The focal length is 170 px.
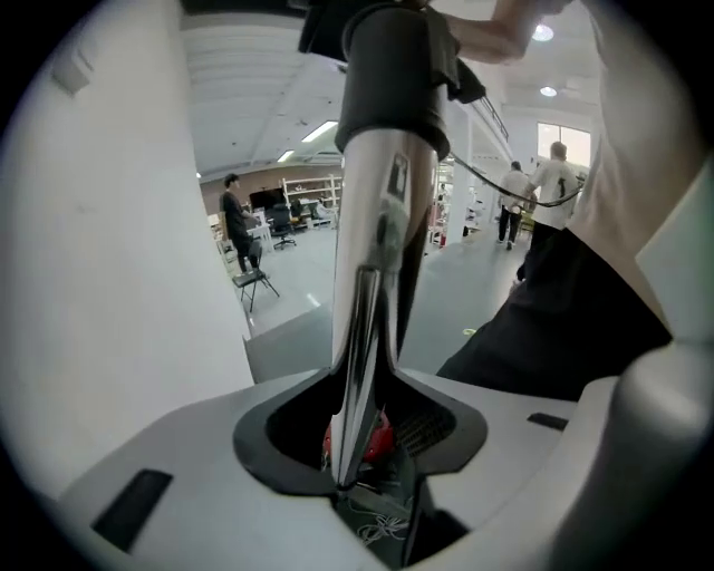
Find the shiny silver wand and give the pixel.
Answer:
[374, 222]

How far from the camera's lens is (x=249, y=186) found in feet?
14.147

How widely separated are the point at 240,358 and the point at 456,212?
4.030m

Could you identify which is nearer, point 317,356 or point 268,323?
point 317,356

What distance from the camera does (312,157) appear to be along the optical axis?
4621 mm

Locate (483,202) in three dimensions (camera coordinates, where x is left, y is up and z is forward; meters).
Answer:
(-3.600, 2.428, 3.864)

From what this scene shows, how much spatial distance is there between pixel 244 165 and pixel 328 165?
2.705 meters

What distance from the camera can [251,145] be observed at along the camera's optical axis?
293.6 cm

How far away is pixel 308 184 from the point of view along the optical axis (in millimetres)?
4760

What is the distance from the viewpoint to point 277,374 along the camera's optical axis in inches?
41.89

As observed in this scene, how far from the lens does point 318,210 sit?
16.616 feet

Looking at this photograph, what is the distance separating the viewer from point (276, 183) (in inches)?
179.37

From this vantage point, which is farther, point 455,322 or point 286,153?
point 286,153

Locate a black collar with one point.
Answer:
(384,67)

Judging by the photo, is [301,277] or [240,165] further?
[240,165]

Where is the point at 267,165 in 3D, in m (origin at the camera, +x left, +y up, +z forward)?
(2.844, 3.821, 4.236)

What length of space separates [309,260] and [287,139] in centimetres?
313.9

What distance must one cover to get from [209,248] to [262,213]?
8.303ft

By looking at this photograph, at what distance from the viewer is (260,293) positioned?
241.3 centimetres
